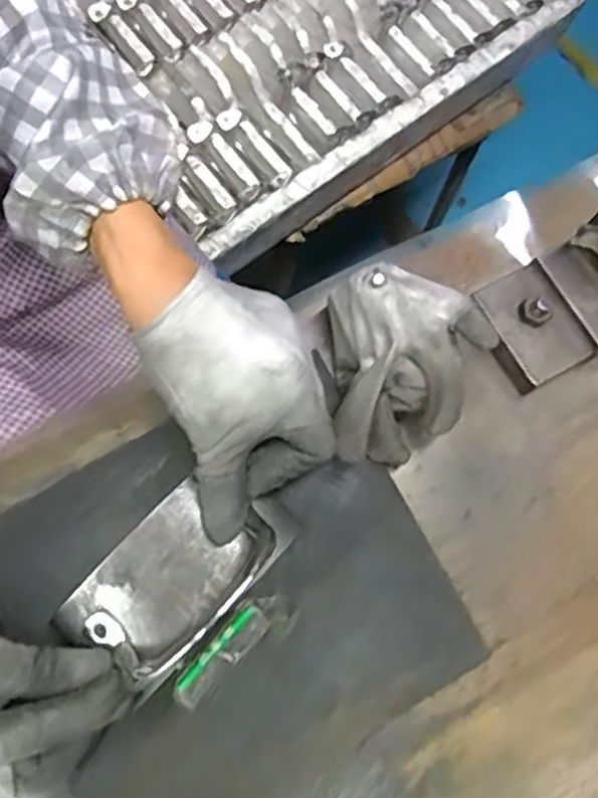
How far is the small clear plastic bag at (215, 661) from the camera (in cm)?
25.3
